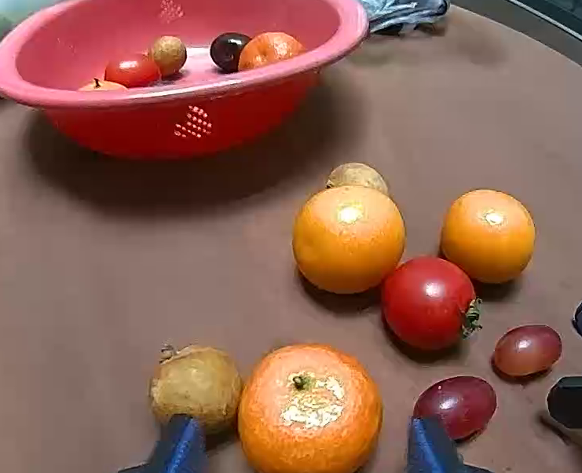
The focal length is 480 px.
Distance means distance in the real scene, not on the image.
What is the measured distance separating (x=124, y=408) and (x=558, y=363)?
0.156 meters

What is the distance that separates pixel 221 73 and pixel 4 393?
225 mm

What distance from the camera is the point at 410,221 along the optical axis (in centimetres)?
20.7

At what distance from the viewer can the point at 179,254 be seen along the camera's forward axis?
7.45 inches

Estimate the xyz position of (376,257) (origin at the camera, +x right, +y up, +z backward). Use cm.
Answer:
(2.8, -0.7, -15.9)

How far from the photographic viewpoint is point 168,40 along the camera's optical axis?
277 mm

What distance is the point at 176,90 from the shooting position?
0.166m

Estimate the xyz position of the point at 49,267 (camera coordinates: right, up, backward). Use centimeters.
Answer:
(-10.0, -1.0, -18.3)

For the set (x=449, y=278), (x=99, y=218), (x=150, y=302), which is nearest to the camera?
(x=449, y=278)

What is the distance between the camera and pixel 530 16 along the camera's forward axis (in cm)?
196.5

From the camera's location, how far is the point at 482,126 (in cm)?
26.8

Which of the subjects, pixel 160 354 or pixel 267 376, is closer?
pixel 267 376

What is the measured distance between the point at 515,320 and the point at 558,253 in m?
0.051

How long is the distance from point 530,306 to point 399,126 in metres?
0.127

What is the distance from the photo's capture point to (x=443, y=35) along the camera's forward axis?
14.58 inches

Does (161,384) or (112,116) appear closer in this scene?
(161,384)

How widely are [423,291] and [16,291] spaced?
155 mm

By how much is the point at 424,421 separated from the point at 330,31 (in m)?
0.207

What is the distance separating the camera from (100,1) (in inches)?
10.79

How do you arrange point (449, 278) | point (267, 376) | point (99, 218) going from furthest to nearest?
point (99, 218) > point (449, 278) > point (267, 376)

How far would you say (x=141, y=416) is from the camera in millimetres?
140

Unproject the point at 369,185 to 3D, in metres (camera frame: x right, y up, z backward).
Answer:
(0.030, 0.020, -0.188)

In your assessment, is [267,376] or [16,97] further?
[16,97]
